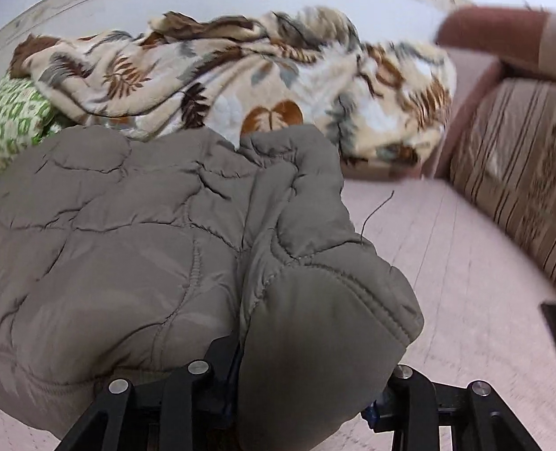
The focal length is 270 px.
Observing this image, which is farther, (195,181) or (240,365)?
(195,181)

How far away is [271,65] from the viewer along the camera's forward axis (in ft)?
1.515

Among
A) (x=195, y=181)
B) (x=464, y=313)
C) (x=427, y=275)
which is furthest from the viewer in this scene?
(x=427, y=275)

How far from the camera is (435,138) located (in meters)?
0.452

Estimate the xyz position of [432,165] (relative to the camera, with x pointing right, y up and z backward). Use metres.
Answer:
(0.360, 0.147, -0.558)

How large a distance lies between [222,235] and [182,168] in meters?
0.085

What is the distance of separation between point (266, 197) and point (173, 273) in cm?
8.3

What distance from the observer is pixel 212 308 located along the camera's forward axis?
13.3 centimetres

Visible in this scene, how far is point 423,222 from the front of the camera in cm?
38.2

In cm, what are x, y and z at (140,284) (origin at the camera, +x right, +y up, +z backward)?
(-7.7, -3.1, -13.5)

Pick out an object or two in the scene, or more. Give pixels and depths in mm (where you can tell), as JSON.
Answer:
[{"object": "cream leaf-print blanket", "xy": [236, 73], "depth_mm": 445}, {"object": "striped sofa cushion", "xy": [548, 188]}]

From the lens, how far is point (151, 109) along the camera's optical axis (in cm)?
42.8

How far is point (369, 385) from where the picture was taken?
0.207 feet

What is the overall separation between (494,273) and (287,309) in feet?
1.187

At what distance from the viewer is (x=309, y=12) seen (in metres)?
0.501

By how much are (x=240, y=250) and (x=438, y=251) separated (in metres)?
0.288

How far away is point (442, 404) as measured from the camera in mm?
56

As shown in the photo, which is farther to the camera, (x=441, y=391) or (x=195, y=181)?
(x=195, y=181)
